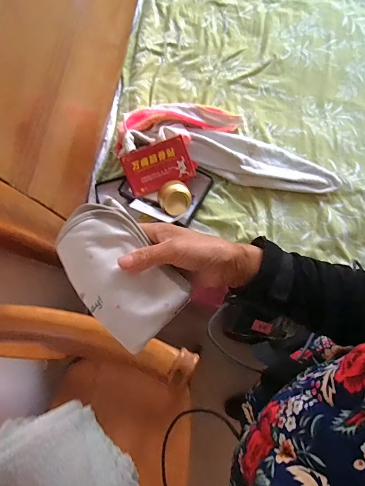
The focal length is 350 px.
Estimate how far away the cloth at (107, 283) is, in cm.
35.2
